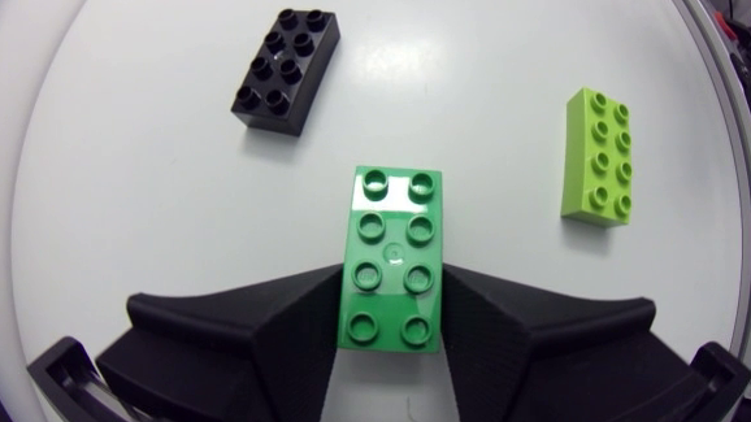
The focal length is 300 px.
1. In this picture, how far from the camera is the green brick at <390, 304>?
about 8.5 cm
2. How much is the width of the green brick at <390, 304>?
about 3.1 cm
